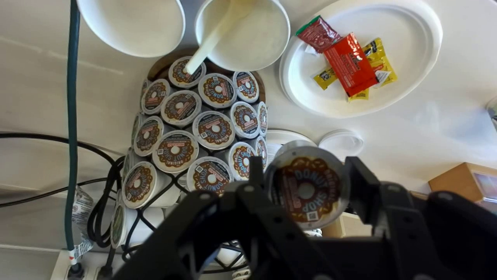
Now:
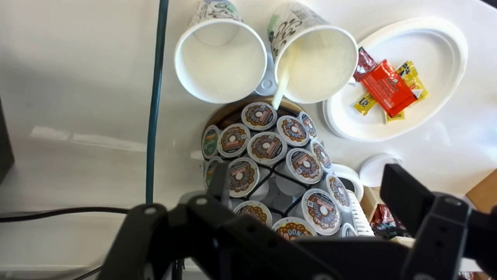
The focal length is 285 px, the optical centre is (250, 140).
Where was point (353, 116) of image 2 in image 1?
[314, 88]
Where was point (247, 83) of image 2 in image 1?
[170, 39]
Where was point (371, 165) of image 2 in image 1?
[330, 139]
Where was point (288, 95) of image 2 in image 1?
[214, 58]
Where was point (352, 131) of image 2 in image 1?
[310, 104]
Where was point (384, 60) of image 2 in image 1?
[350, 34]
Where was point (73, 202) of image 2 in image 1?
[27, 127]
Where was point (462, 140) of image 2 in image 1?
[430, 131]
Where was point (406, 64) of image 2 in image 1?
[374, 42]
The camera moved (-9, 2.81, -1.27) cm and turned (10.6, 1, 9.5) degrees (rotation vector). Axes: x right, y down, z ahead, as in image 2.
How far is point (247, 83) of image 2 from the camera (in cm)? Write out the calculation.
Same point in image 1: (170, 39)
Lens distortion: small
Without the rotation = (170, 39) rotated by (-10.6, -1, -9.5) degrees = (157, 109)
Parallax in x = 157 − 247 = -90 px
Pixels from centre = 157 − 250 = -93 px
Depth = (focal length × move right − pixels from centre × move ahead) ÷ parallax = (285 × (-9) − (-93) × (-1.27)) ÷ (-90) = (-2565 − 118.11) ÷ (-90) = -2683.11 ÷ (-90) = 29.8 cm
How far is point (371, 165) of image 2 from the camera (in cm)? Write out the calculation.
Same point in image 1: (330, 139)
Lens distortion: small
Without the rotation = (330, 139) rotated by (-10.6, -1, -9.5) degrees = (329, 179)
Parallax in x = 329 − 371 = -42 px
Pixels from centre = 329 − 250 = 79 px
Depth = (focal length × move right − pixels from centre × move ahead) ÷ parallax = (285 × (-9) − 79 × (-1.27)) ÷ (-42) = (-2565 − (-100.33)) ÷ (-42) = -2464.67 ÷ (-42) = 58.7 cm
